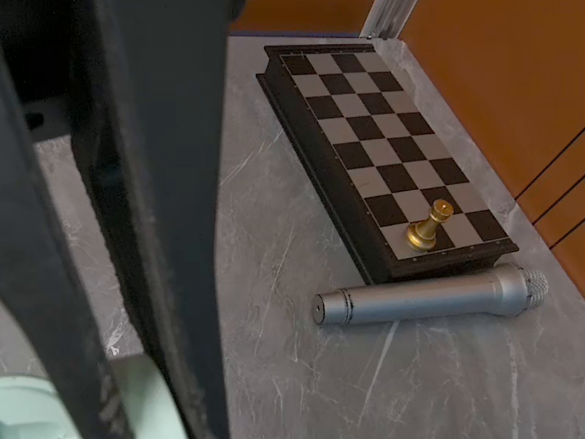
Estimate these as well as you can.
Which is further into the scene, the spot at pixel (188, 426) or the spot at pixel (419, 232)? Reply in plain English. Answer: Of the two, the spot at pixel (188, 426) and the spot at pixel (419, 232), the farther is the spot at pixel (419, 232).
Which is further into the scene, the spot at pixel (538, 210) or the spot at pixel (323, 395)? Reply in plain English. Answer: Of the two, the spot at pixel (538, 210) and the spot at pixel (323, 395), the farther is the spot at pixel (538, 210).
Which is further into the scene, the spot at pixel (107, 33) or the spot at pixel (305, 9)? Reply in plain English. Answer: Of the two, the spot at pixel (107, 33) and the spot at pixel (305, 9), the farther is the spot at pixel (305, 9).
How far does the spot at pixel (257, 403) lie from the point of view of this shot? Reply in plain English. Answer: The photo places the spot at pixel (257, 403) at a depth of 15.2 inches.
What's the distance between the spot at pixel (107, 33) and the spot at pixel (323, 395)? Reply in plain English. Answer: The vector from the spot at pixel (107, 33) to the spot at pixel (323, 395) has a length of 15.2 inches.
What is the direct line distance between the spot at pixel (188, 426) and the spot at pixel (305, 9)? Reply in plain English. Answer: The Euclidean distance from the spot at pixel (188, 426) to the spot at pixel (305, 9) measures 31.3 inches.
